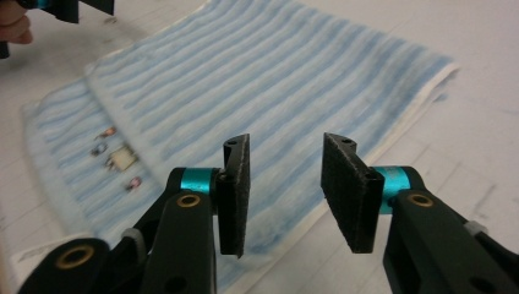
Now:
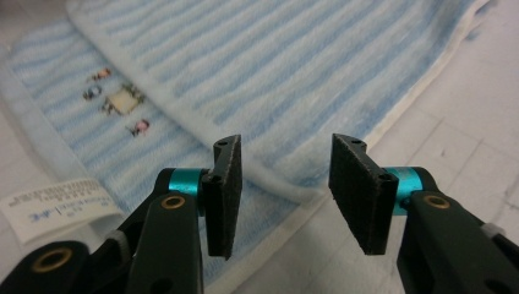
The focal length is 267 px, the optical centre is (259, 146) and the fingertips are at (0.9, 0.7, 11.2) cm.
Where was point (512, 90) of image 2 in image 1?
[487, 122]
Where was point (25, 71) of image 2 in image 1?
[47, 127]
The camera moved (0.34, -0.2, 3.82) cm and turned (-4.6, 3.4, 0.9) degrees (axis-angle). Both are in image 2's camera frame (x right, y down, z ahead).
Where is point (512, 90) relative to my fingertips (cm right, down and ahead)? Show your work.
Same point in image 1: (487, 122)
Lens distortion: small
Without the rotation = (487, 122) rotated by (4.6, -3.4, -0.9) degrees = (463, 98)
Disparity in x = 463 - 512 = -49 px
Pixels from centre = 463 - 259 = 204 px
Depth = (focal length × move right - pixels from centre × move ahead) / disparity = (267 × 0.34 - 204 × 3.82) / (-49) = (90.78 - 779.28) / (-49) = -688.5 / (-49) = 14.1 cm
Right of the camera = (x - centre x) × depth / focal length = (512 - 259) × 14.1 / 267 = 13.4 cm
Down from the camera = (y - centre y) × depth / focal length = (90 - 146) × 14.1 / 267 = -3.0 cm
From the fingertips = (right, down, depth) - fingertips = (13.4, -3.0, 14.1) - (0.9, 0.7, 11.2) = (12.5, -3.7, 2.9) cm
Between the fingers? no
